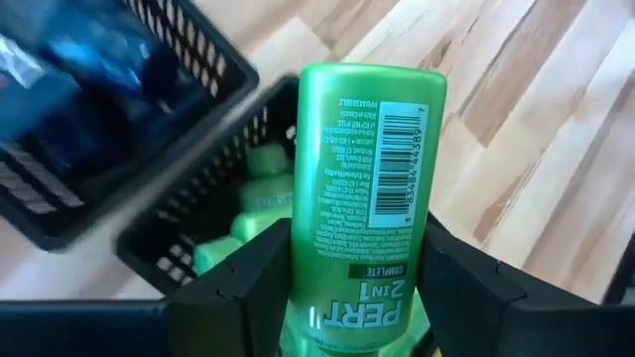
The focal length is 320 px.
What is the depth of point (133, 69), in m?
0.14
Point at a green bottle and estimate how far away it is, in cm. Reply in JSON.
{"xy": [369, 105], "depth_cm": 7.2}
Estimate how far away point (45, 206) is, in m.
0.14
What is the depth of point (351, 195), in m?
0.08
